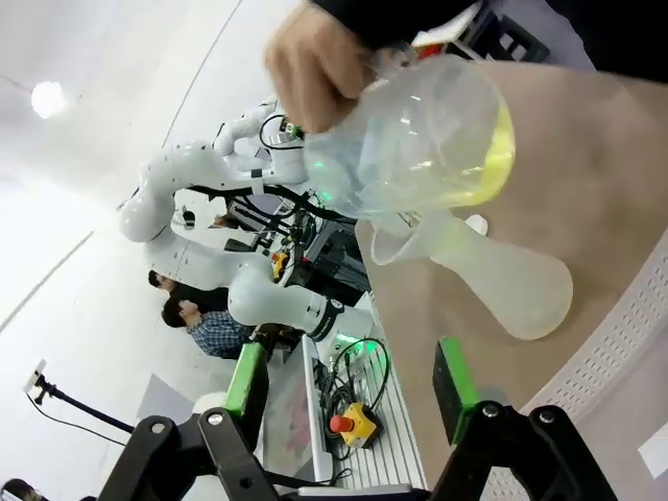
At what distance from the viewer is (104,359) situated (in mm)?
2163

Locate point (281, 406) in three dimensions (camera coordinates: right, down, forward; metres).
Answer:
(-0.190, 0.513, 1.198)

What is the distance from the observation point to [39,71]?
3034mm

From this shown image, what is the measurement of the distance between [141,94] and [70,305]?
2.694 meters

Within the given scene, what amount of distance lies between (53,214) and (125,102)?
1.680 m

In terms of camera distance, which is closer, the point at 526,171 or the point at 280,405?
the point at 526,171

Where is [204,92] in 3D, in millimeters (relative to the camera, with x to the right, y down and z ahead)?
(-1564, -1909, 3953)

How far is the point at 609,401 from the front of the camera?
26.8cm

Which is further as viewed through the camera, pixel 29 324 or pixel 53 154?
pixel 53 154

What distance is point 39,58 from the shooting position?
2.942 m

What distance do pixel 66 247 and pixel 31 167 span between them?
1.440 metres

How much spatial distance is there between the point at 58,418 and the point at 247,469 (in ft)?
7.869

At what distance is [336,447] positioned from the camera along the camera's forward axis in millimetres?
876

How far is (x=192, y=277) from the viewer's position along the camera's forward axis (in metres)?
0.889

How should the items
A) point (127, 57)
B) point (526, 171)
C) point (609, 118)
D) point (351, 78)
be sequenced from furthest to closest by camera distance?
point (127, 57)
point (526, 171)
point (609, 118)
point (351, 78)

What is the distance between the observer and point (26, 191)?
2.795 meters

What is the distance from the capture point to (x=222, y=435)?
0.282 ft

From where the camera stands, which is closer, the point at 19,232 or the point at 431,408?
the point at 431,408

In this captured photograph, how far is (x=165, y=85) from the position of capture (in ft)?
12.330

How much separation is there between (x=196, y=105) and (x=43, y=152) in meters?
2.038

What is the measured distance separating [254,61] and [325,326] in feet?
12.754

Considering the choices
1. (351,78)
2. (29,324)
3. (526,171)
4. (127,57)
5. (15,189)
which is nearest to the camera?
(351,78)

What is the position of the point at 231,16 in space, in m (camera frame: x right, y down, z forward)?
(-1.187, -2.670, 3.509)
